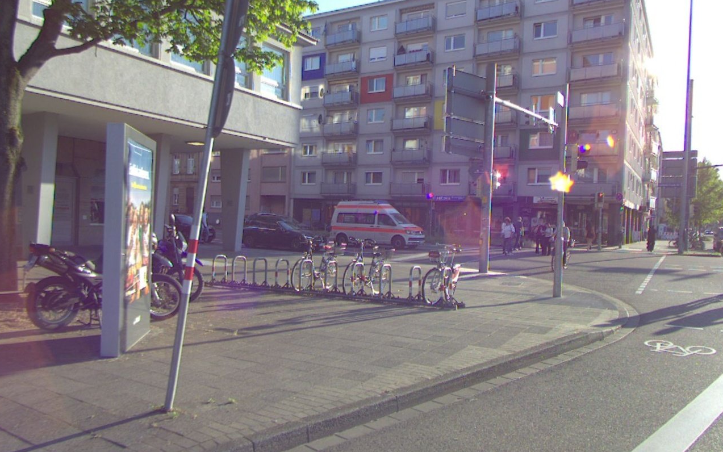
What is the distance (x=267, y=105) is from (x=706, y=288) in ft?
45.5

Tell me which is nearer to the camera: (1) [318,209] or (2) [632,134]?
(2) [632,134]

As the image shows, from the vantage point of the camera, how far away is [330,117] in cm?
5521

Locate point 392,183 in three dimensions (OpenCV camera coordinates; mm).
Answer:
(2681, -3724, 51289)

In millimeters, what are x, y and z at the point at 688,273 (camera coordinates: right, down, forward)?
(9729, 1380, 17842)

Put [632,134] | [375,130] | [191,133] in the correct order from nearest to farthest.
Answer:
[191,133], [632,134], [375,130]

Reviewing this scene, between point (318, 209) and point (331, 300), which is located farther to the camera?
point (318, 209)

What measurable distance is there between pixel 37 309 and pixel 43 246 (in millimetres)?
737

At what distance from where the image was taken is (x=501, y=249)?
29.1m

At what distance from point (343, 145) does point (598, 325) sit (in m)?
48.4

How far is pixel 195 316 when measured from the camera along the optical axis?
8057 millimetres

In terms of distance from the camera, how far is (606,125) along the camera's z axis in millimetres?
44241

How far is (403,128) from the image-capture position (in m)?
50.8

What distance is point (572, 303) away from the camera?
10973 millimetres

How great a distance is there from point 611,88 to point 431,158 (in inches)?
575

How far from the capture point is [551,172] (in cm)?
4574

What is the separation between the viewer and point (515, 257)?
936 inches

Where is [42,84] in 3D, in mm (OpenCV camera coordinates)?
(-7365, -3150, 12442)

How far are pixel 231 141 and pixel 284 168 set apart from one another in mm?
37536

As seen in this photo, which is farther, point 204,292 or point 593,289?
point 593,289

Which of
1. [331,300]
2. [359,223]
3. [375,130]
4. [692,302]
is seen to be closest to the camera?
[331,300]

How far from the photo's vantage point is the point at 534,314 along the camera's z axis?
30.3 feet

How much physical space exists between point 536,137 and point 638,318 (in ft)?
128
